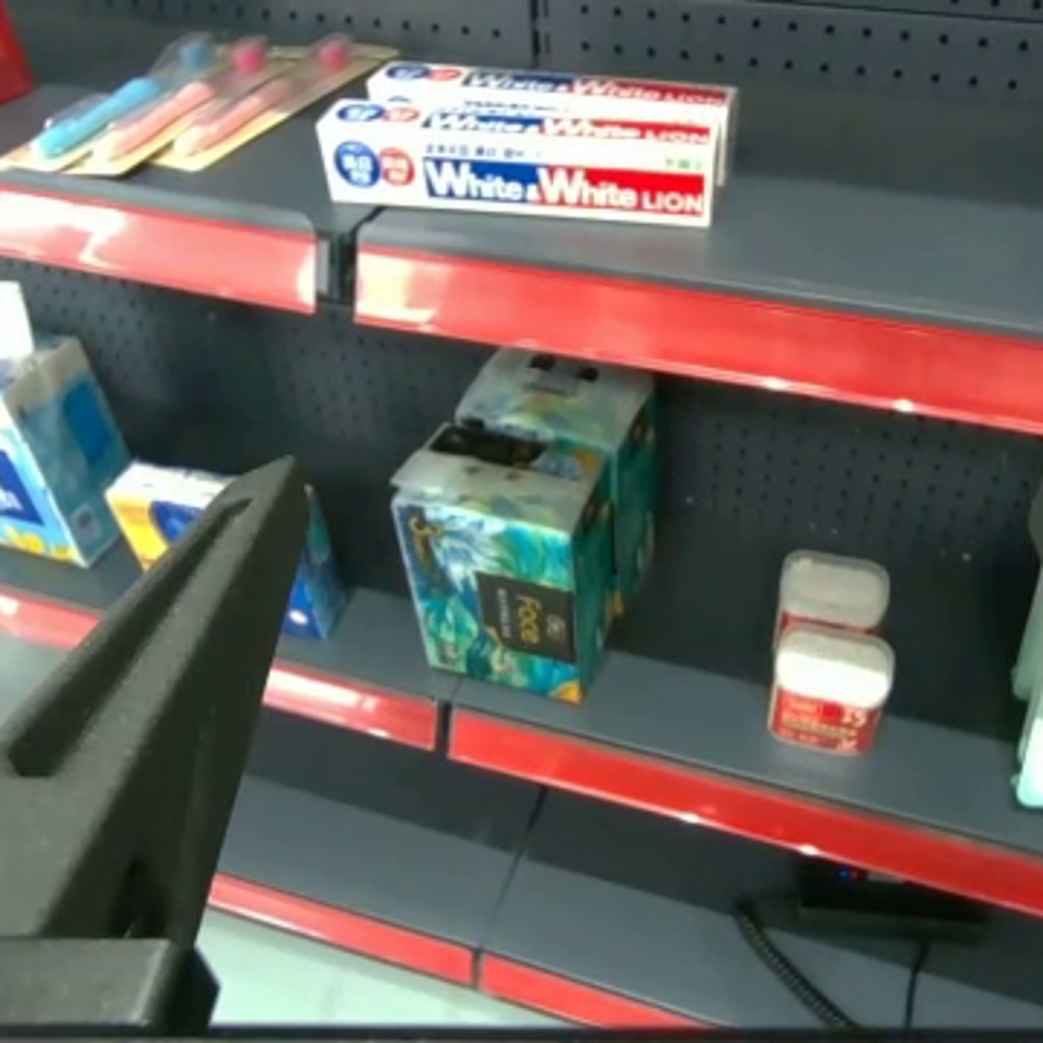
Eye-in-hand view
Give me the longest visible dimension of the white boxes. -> ~203 mm
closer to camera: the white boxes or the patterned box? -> the white boxes
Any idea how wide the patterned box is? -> ~144 mm
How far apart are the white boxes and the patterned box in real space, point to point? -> ~236 mm
